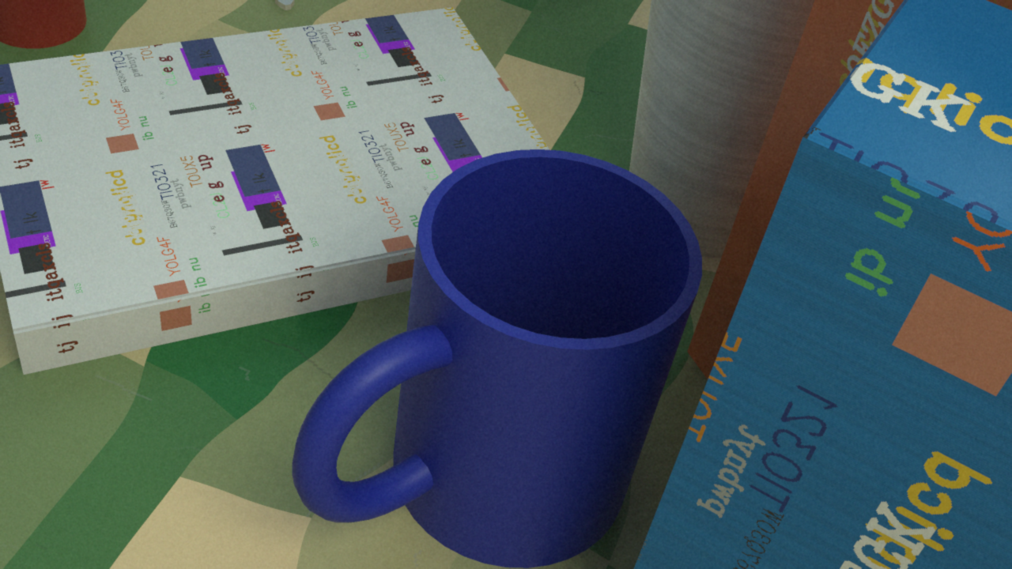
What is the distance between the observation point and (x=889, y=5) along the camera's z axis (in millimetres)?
263

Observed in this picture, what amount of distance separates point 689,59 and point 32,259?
0.651 ft

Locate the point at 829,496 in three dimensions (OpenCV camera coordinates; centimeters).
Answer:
(5.9, 3.9, 21.8)

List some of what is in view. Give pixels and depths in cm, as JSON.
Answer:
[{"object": "mug", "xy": [501, 393], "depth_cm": 26.5}]

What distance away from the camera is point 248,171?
0.38 metres

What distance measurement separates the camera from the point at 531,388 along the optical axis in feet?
0.85

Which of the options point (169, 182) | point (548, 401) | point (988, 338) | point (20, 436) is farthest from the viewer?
point (169, 182)

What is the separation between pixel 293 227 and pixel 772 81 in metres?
0.15

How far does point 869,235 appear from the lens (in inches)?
7.15

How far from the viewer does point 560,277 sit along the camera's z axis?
1.060 ft

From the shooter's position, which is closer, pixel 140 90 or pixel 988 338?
pixel 988 338

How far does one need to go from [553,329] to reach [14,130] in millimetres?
184

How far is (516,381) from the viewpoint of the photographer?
0.26m

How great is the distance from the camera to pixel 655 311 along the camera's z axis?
0.990 feet

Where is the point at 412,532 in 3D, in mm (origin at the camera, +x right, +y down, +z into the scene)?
(-25, 65, 316)

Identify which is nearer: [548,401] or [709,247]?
[548,401]

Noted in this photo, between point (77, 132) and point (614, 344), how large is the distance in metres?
0.21

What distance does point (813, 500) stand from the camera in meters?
0.22
